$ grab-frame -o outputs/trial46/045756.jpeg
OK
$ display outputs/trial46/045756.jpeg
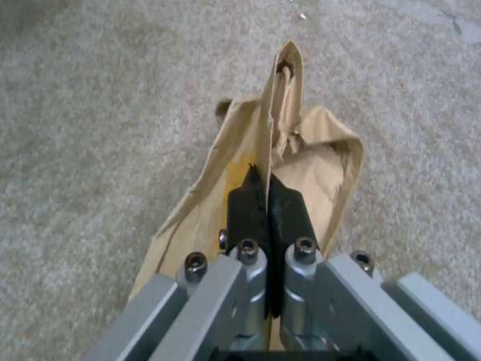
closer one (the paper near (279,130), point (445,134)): The paper near (279,130)
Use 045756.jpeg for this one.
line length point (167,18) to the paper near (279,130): 6.7 in
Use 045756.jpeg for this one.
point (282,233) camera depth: 4.0 in
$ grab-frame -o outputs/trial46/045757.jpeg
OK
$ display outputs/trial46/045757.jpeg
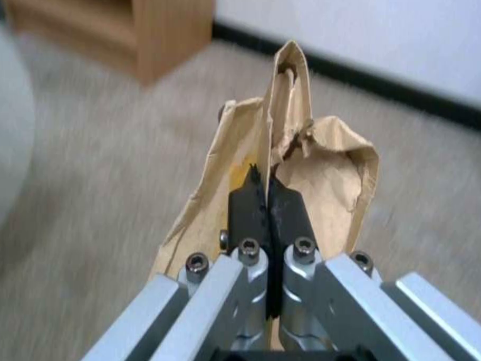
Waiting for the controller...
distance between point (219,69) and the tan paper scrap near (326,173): 23.0 in
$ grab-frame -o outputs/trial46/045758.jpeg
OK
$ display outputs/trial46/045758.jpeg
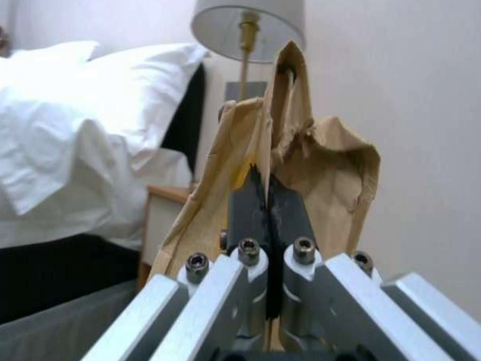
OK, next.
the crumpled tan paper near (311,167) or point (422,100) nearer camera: The crumpled tan paper near (311,167)
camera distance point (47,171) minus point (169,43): -26.5 in
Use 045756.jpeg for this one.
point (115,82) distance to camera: 8.2 in
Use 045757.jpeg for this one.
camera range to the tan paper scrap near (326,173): 6.6 in
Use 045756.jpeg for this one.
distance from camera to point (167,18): 10.2 in
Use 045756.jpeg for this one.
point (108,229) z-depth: 6.0 in
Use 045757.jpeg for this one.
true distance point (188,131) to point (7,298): 13.2 in
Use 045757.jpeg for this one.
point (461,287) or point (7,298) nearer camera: Point (7,298)
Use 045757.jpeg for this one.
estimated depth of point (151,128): 20.1 in
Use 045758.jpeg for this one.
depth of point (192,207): 6.3 in
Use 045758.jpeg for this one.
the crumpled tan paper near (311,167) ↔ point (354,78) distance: 29.1 in
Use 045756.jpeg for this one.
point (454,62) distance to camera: 11.5 in
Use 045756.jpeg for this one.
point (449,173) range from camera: 8.3 in
